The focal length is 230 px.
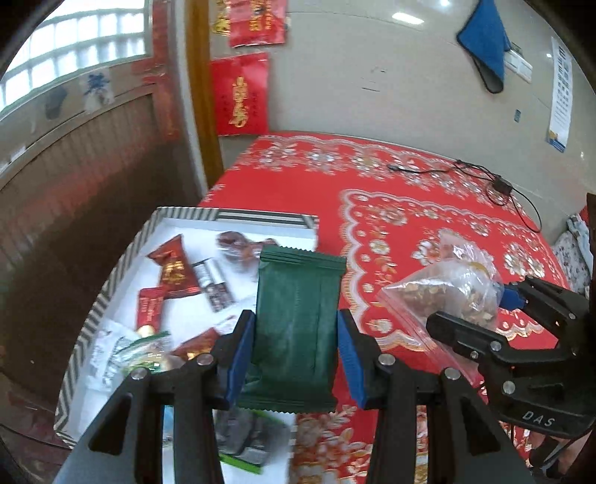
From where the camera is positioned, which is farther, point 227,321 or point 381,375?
point 227,321

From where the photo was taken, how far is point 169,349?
16.8 cm

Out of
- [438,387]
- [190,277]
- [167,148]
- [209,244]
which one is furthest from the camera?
[167,148]

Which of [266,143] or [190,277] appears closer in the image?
[190,277]

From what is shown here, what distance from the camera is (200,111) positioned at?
52.0cm

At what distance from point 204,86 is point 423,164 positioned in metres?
0.651

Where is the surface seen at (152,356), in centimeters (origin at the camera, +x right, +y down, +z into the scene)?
(-12.0, 8.5, 15.3)

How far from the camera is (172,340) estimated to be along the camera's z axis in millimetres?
193

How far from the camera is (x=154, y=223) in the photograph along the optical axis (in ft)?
0.898

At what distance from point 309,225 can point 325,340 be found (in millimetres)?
182

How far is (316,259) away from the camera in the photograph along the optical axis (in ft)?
0.441

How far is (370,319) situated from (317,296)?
0.122 meters

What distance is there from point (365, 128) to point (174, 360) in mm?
705

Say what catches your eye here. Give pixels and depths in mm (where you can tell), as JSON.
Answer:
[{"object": "red floral tabletop", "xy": [428, 209], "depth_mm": 358}, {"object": "black cable", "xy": [495, 182]}, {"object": "small dark striped packet", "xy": [214, 285], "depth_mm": 229}, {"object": "shallow box", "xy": [112, 283], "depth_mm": 201}, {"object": "dark green snack packet", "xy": [298, 317], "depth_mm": 119}, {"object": "red packet", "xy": [173, 270], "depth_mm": 220}]

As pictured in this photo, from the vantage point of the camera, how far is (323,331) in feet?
0.381

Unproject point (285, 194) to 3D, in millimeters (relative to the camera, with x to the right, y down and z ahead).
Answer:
(-14, -102, 366)

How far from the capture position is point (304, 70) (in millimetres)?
478

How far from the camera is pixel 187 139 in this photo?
0.558m
